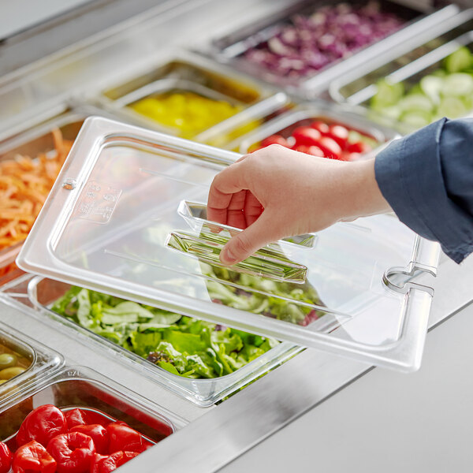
the cucumber slice near (415, 103) distance from viewpoint: 1.29 metres.
dist the cucumber slice near (415, 103) to the roasted red pepper near (42, 425): 0.70 metres.
the spot at (151, 27) observed depth: 1.25 metres.
the roasted red pepper near (42, 425) camera distance: 0.77 metres.
deeper of the spot at (391, 358) and the spot at (46, 353): The spot at (46, 353).
distance camera to the spot at (401, 206): 0.70 metres.
